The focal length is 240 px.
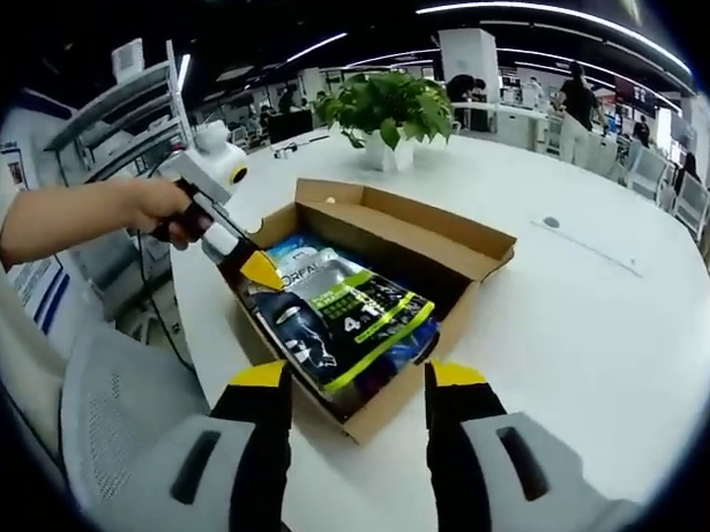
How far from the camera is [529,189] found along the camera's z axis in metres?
0.463

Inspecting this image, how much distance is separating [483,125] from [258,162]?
4.430m

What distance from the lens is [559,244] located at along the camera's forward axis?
31.0cm

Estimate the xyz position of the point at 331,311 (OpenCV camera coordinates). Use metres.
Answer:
(-0.020, 0.039, 0.209)

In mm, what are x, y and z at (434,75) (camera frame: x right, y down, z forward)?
(1866, -4441, 4172)

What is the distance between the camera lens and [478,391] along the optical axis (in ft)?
0.238

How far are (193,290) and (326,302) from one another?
1.067 ft

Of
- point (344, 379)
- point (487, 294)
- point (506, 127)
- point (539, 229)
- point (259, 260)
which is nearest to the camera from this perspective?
point (344, 379)

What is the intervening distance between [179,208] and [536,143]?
11.791 feet

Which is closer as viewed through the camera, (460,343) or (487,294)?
(460,343)

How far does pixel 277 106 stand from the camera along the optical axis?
16.906 feet

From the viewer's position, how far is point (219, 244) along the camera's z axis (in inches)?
8.10

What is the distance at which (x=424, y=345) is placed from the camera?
6.42 inches

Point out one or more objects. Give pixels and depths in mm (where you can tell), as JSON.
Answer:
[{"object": "grey mesh chair", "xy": [113, 412]}, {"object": "small dark disc", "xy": [551, 223], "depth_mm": 355}, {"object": "pouch", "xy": [344, 314], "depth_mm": 202}, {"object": "white round table", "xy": [587, 320]}, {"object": "box", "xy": [396, 404]}, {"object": "potted plant", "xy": [389, 106], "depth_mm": 488}]

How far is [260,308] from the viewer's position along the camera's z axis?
226 millimetres

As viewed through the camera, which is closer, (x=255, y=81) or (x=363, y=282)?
(x=363, y=282)

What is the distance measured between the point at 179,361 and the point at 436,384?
33.9 centimetres

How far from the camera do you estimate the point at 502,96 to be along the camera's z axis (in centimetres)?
352.9
